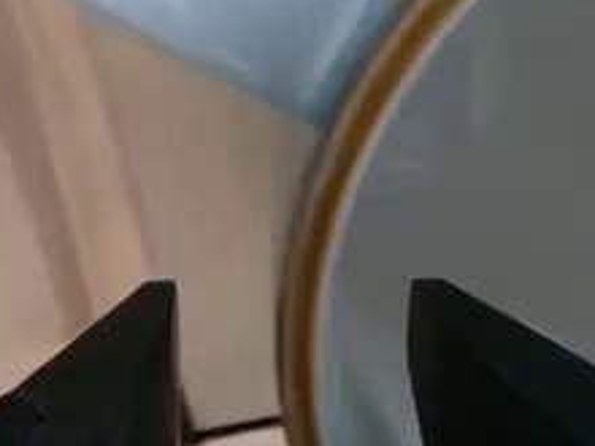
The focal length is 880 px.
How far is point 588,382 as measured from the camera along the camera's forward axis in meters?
0.080

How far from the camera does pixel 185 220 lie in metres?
0.343

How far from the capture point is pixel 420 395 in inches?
4.10

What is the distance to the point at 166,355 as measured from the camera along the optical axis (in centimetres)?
9.0

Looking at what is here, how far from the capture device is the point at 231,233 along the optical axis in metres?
0.346

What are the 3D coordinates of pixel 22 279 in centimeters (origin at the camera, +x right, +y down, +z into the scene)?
(-11.0, 2.2, 34.3)

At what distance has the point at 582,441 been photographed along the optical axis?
70 mm

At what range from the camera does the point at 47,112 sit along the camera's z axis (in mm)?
325

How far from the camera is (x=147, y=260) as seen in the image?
346mm

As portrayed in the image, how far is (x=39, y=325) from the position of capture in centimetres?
34.9
